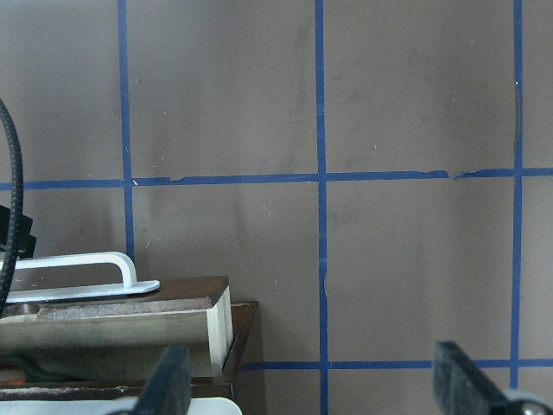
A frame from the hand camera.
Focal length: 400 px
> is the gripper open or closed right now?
it's open
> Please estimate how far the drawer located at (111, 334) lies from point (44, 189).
about 235 mm
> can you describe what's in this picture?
a grey surface marked with a grid of blue lines, with a brown and off-white drawer-like box with a white handle at the lower left and dark blurry gripper fingers at the bottom edge.
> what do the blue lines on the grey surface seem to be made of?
blue tape
